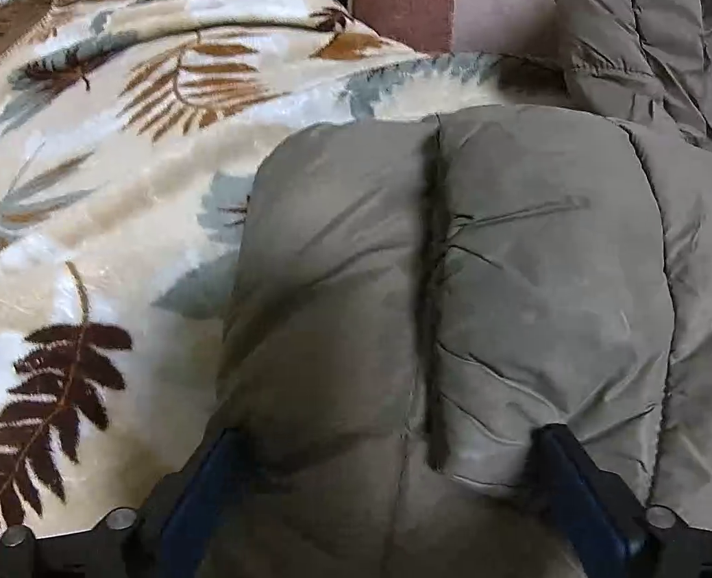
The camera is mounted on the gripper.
What distance is the surface at <327, 368> from the camera at in cm? Return JSON.
Answer: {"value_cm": 10.5}
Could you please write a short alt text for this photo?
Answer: A gripper reaches over a puffy grey garment lying on a cream blanket with a leaf pattern.
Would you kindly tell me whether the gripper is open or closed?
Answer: The gripper is open, with its two fingers spread apart.
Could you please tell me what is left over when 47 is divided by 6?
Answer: The remainder is 5, because 6 times 7 is 42.
How far is the surface at <216, 346> from me, looking through this camera in cm? Return JSON.
Answer: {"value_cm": 16.2}
What's the camera depth reading for the fern-print blanket near <49, 216> in cm? Return JSON.
Answer: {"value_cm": 19.8}
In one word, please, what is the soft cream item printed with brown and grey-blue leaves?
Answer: Blanket
